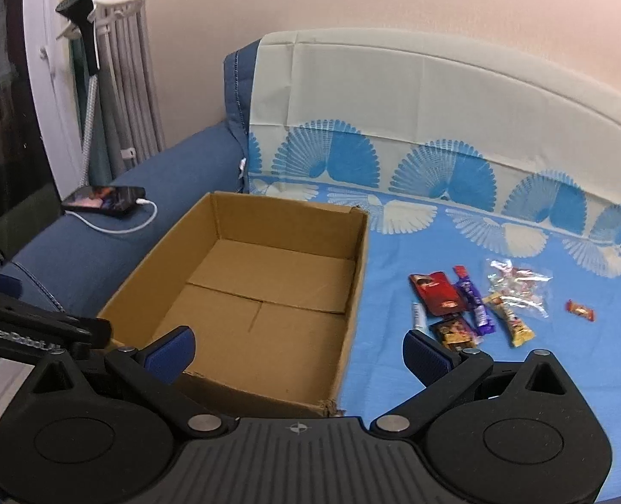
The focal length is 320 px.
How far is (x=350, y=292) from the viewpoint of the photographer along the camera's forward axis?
484mm

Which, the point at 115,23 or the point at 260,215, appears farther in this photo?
the point at 115,23

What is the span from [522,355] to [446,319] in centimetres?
14.7

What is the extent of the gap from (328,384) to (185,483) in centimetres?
35.1

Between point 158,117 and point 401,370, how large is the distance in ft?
3.745

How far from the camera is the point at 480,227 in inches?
26.34

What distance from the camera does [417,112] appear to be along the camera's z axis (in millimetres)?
653

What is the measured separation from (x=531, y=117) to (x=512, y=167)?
13.6 cm

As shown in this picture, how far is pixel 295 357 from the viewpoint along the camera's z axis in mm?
397

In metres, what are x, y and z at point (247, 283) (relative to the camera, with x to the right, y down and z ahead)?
(-0.101, 0.050, 0.508)

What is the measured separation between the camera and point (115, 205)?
43.3cm

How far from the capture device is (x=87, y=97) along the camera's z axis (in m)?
0.635

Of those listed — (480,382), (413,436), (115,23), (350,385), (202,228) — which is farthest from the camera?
(115,23)

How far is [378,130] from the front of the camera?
2.281ft

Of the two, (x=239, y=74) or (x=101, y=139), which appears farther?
(x=101, y=139)

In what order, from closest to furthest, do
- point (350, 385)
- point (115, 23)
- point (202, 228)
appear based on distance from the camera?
point (350, 385) < point (202, 228) < point (115, 23)

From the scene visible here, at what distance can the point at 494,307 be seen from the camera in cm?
47.6

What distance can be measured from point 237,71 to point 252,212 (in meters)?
0.421

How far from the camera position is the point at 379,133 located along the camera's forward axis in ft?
2.288

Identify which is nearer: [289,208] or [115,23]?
[289,208]

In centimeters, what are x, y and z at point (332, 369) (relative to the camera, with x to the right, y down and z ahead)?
(2.8, 14.8, 38.2)

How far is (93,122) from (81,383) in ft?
3.186

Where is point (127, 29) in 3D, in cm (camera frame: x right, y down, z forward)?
(-59.6, -73.9, 73.1)
